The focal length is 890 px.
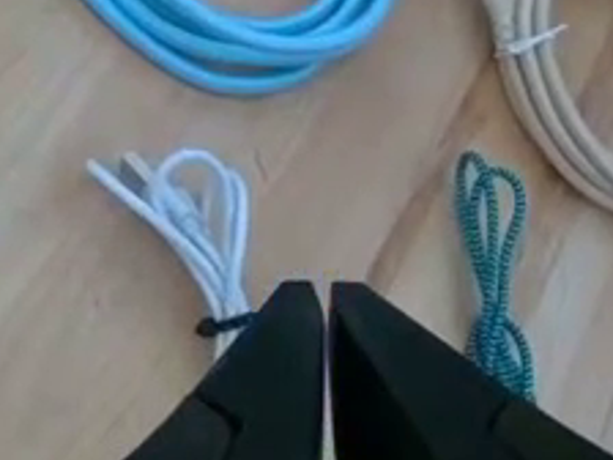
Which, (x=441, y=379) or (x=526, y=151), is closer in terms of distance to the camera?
(x=441, y=379)

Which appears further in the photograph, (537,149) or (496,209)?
(537,149)

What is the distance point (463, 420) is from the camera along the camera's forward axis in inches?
2.85

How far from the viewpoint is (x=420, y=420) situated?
72mm

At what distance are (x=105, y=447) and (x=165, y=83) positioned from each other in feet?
0.394

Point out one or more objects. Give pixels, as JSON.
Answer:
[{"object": "small white cable", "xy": [184, 212]}]

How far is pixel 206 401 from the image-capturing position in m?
0.075

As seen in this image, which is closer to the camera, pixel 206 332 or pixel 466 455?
pixel 466 455

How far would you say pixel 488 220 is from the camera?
354 millimetres

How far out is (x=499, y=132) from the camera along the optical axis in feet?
1.216

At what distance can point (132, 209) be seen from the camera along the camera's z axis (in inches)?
10.29

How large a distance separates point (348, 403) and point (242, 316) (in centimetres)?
18.3

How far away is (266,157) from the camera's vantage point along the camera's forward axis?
1.028ft

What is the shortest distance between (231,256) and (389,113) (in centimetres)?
10.6

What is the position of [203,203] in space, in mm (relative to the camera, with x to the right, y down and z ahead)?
(-33, -9, 282)

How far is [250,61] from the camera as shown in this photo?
303 millimetres

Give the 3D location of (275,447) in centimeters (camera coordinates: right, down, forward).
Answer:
(-0.2, 1.6, 6.7)

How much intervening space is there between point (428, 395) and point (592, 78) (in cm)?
35.9
